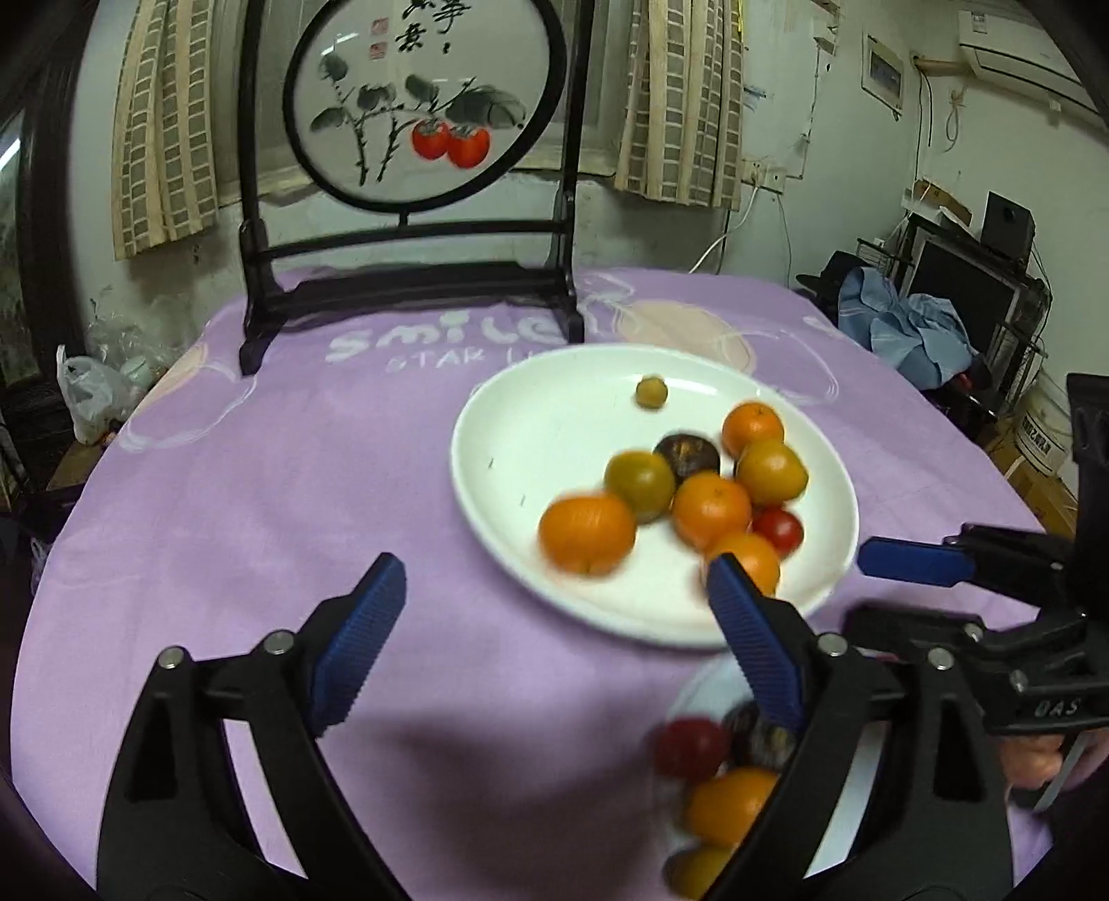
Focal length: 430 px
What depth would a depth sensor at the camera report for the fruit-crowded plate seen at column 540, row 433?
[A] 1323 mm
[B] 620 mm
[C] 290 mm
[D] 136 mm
C

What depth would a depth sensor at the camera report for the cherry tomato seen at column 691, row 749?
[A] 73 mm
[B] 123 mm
B

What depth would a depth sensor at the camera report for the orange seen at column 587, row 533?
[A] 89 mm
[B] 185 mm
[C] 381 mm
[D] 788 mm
B

